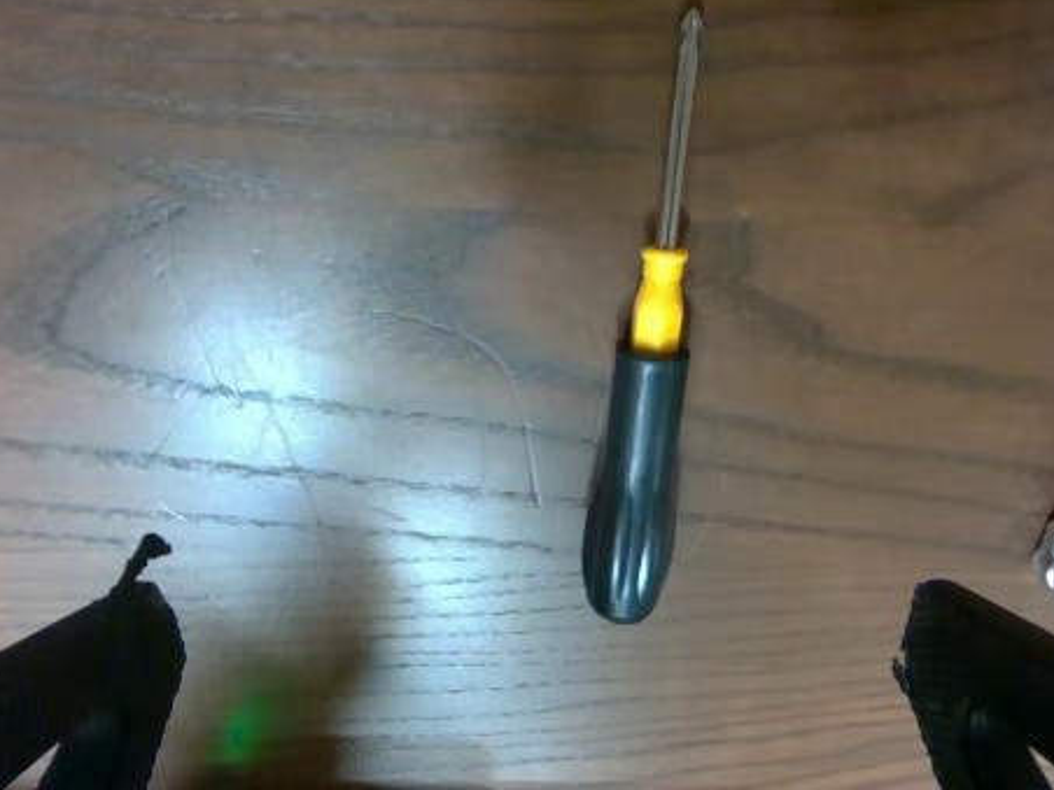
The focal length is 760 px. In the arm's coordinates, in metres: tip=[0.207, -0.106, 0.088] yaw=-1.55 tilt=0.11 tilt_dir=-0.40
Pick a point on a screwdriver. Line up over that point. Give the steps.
Screwdriver: at (630, 506)
Spot straight below the gripper: (518, 373)
Offset right in the picture ≈ 0.027 m
Offset up in the picture ≈ -0.030 m
Picture right, in the arm's axes = (cos(yaw), sin(yaw)) = (cos(-1.55), sin(-1.55)) = (0.021, -1.000)
Picture up, in the arm's axes = (-sin(yaw), cos(yaw)) = (1.000, 0.021)
Move = offset right * picture right + offset up * picture up = 0.027 * (0.021, -1.000) + (-0.030) * (1.000, 0.021) = (-0.029, -0.028) m
Target = tip + move = (0.207, -0.106) + (-0.029, -0.028) = (0.178, -0.134) m
Distance to move = sqrt((-0.029)^2 + (-0.028)^2) = 0.040 m
Lined up before moving (within 0.02 m)? 0.040 >= 0.02, so no
